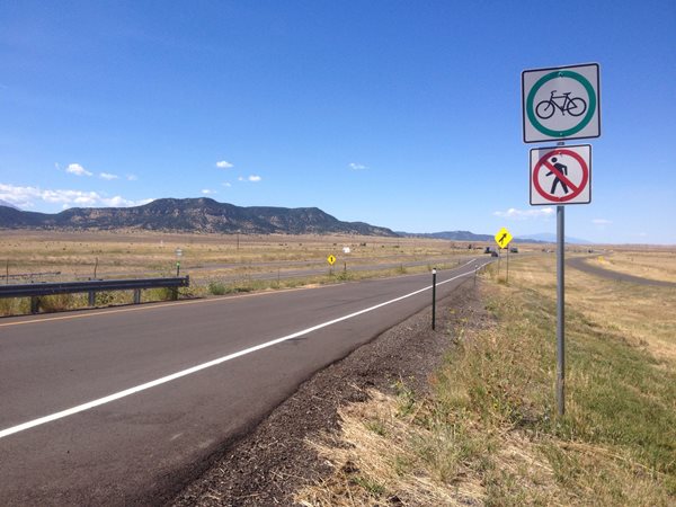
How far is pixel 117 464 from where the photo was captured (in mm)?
4180

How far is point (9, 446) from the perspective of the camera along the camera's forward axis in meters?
4.49

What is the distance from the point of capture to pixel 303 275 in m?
38.4

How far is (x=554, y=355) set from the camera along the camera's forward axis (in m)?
9.53

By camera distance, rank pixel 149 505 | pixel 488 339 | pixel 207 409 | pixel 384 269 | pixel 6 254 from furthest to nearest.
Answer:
pixel 6 254
pixel 384 269
pixel 488 339
pixel 207 409
pixel 149 505

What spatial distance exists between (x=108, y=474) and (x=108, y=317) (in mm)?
10115

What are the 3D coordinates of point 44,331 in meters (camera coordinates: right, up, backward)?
(-5.94, -1.59, -10.62)

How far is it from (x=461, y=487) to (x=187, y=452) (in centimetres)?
228

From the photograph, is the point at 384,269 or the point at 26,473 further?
the point at 384,269

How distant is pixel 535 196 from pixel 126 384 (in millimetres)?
5359

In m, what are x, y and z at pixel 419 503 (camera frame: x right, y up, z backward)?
(0.55, -1.69, -3.56)

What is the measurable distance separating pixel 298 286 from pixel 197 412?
825 inches

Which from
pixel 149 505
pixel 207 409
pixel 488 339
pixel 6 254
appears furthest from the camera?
pixel 6 254

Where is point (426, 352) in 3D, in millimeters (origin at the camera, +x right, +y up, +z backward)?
(1643, -1831, -9742)

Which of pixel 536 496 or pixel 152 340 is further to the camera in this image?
pixel 152 340

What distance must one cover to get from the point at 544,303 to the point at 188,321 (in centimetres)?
1715

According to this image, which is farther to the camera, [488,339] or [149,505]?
[488,339]

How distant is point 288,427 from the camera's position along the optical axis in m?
5.15

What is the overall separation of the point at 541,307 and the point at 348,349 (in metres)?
14.4

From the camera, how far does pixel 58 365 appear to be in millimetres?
7641

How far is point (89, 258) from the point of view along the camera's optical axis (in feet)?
211

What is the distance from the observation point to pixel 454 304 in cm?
1927

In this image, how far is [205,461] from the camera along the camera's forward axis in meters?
4.29
